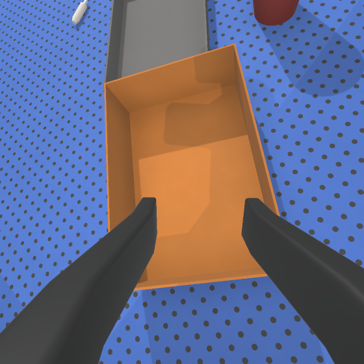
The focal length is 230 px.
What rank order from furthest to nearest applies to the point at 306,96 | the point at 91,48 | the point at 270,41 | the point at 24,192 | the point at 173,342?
1. the point at 91,48
2. the point at 24,192
3. the point at 270,41
4. the point at 306,96
5. the point at 173,342

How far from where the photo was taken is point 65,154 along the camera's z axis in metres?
0.341

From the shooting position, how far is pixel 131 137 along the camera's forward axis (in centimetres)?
31.7

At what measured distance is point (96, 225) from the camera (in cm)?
29.6

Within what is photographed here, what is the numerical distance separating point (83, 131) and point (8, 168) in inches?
5.39

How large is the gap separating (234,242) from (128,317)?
14.3 cm

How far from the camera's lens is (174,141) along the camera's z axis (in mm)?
299

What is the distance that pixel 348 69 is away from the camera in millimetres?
271

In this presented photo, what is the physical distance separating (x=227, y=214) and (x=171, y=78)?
6.80 inches

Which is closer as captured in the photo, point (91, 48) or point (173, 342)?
point (173, 342)

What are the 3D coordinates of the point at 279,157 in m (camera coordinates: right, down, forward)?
(0.110, -0.028, 0.263)

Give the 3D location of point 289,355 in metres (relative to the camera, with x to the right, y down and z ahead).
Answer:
(0.098, 0.159, 0.212)

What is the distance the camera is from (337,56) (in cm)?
27.9

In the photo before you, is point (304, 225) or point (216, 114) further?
point (216, 114)

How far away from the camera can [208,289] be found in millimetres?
244

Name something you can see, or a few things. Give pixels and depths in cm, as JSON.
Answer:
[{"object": "bin", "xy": [188, 165], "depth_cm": 28.5}, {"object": "tray", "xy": [154, 34], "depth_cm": 35.8}, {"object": "plug", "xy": [79, 12], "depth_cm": 40.8}]

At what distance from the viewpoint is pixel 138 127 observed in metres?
0.319

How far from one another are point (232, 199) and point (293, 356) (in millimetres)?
154
